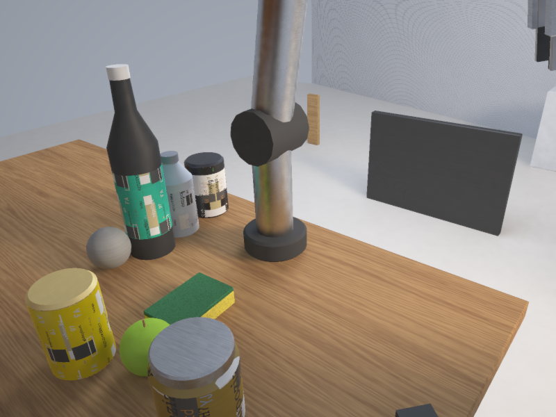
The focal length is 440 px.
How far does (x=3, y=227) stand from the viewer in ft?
2.759

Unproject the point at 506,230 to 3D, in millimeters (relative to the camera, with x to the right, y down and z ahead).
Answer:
(1245, 119, 2397)

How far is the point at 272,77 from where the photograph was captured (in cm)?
58.0

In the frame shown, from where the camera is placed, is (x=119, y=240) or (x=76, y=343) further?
(x=119, y=240)

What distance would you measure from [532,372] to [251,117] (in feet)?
4.893

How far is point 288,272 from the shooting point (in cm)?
67.6

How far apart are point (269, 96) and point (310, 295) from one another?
281 millimetres

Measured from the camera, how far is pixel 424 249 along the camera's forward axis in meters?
2.264

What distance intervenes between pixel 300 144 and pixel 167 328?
35.5 cm

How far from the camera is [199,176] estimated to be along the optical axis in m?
0.798

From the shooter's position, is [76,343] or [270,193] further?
[270,193]

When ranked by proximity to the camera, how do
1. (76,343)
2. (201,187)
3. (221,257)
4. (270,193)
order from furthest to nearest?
1. (201,187)
2. (221,257)
3. (270,193)
4. (76,343)

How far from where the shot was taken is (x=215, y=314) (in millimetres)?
583

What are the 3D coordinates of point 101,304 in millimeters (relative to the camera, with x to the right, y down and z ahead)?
(-200, 108, 498)

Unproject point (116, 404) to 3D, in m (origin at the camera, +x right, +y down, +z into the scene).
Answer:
(-0.174, 0.211, 0.474)

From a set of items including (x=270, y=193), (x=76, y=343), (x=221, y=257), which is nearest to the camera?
(x=76, y=343)

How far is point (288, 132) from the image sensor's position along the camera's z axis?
625 mm

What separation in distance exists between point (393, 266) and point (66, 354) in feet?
1.508

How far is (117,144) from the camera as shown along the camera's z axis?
2.090 ft

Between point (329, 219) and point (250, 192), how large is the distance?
64.3cm

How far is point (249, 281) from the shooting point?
2.165 ft

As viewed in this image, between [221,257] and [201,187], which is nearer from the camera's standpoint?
[221,257]

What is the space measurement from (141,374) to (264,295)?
0.202m
